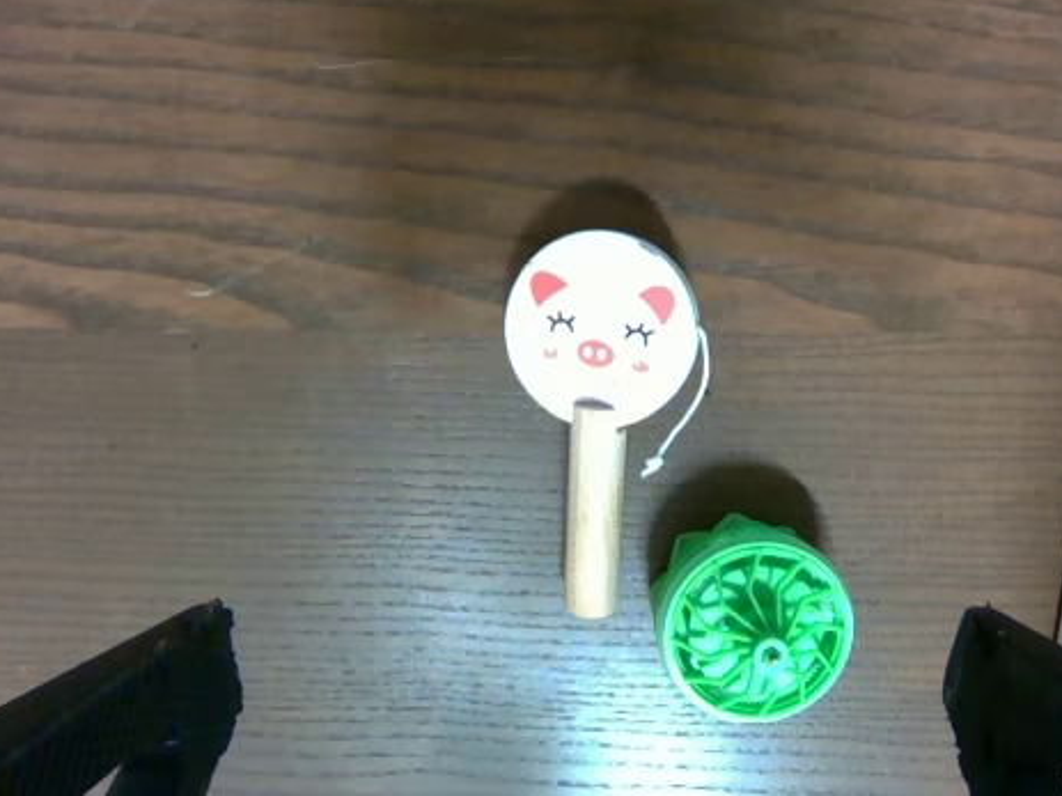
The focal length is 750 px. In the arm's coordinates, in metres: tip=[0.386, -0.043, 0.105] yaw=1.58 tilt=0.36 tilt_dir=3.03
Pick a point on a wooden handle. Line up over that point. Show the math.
Wooden handle: at (599, 439)
Spot straight below the gripper: (558, 462)
Gap right in the image ≈ 0.010 m
Gap up in the image ≈ 0.010 m
Image right, in the arm's axes = (cos(yaw), sin(yaw)) = (cos(1.58), sin(1.58)) = (-0.009, 1.000)
Image up, in the arm's axes = (-sin(yaw), cos(yaw)) = (-1.000, -0.009)
Move = gap right * image right + gap up * image up = 0.010 * (-0.009, 1.000) + 0.010 * (-1.000, -0.009) = (-0.010, 0.010) m
Target = tip + move = (0.386, -0.043) + (-0.010, 0.010) = (0.376, -0.033) m
Distance to move = sqrt((-0.010)^2 + 0.010^2) = 0.014 m
Lined up before the move (within 0.02 m)? 0.014 < 0.02, so yes
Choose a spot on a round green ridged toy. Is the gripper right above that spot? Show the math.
Round green ridged toy: at (751, 602)
Spot straight below the gripper: (558, 462)
Gap right in the image ≈ 0.050 m
Gap up in the image ≈ -0.031 m
Image right, in the arm's axes = (cos(yaw), sin(yaw)) = (cos(1.58), sin(1.58)) = (-0.009, 1.000)
Image up, in the arm's axes = (-sin(yaw), cos(yaw)) = (-1.000, -0.009)
Move = gap right * image right + gap up * image up = 0.050 * (-0.009, 1.000) + (-0.031) * (-1.000, -0.009) = (0.031, 0.050) m
Target = tip + move = (0.386, -0.043) + (0.031, 0.050) = (0.417, 0.007) m
Distance to move = sqrt(0.031^2 + 0.050^2) = 0.059 m
Lined up (within 0.02 m)? 0.059 >= 0.02, so no
